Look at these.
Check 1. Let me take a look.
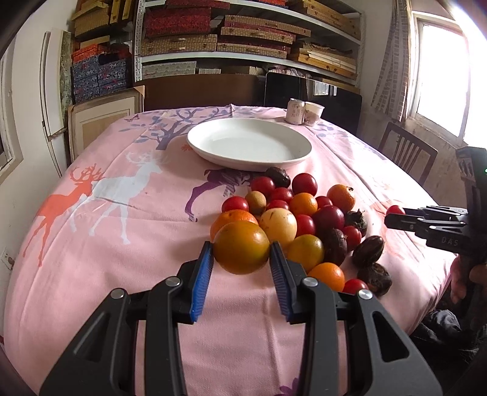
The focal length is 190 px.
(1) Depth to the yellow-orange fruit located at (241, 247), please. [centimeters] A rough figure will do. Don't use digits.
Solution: Ten centimetres
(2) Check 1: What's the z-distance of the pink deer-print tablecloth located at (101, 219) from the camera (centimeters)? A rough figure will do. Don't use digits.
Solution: Nineteen centimetres
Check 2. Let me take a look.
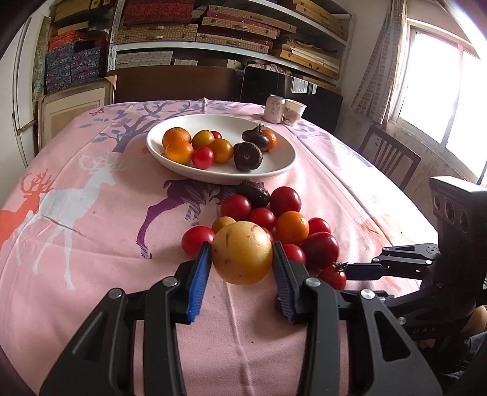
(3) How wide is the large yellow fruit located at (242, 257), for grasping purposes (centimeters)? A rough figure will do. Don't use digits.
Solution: Four centimetres
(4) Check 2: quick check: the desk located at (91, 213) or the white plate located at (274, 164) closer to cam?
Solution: The desk
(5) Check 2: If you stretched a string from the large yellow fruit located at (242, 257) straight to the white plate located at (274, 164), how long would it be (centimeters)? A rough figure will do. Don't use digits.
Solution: Twenty-three centimetres
